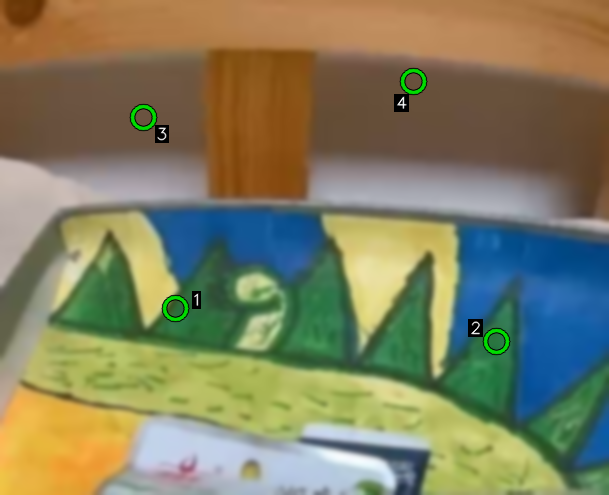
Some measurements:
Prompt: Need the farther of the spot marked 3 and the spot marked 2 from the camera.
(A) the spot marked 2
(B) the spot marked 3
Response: (B)

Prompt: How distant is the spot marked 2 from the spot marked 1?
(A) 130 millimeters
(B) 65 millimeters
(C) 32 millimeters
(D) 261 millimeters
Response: (A)

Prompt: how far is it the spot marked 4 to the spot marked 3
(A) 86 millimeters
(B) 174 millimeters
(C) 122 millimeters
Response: (C)

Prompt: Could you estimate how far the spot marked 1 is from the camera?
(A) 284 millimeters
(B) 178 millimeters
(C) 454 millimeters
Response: (A)

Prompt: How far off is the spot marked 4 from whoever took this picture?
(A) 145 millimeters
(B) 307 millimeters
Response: (B)

